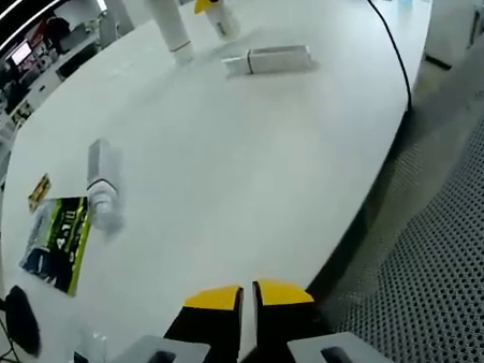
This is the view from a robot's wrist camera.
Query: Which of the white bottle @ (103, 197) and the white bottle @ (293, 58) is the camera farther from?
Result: the white bottle @ (293, 58)
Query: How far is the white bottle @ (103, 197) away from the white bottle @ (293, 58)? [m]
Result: 0.273 metres
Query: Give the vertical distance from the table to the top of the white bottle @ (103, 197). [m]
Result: 0.030 metres
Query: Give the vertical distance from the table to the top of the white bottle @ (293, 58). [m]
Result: 0.030 metres
